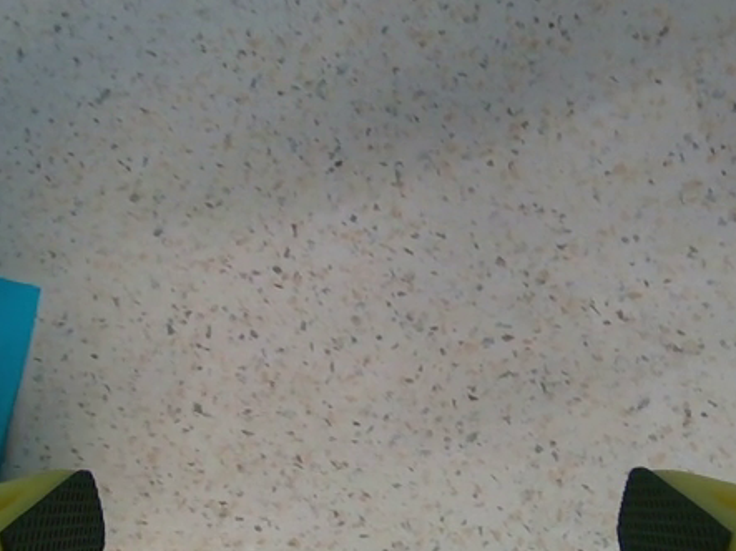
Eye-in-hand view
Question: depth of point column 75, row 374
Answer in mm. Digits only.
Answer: 251

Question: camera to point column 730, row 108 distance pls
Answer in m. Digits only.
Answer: 0.198

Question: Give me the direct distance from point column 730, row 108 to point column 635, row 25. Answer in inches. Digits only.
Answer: 1.5

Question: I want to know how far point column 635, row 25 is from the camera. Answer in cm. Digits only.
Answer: 20.5

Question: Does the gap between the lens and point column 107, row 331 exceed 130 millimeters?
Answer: Yes

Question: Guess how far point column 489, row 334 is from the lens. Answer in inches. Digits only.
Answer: 8.4

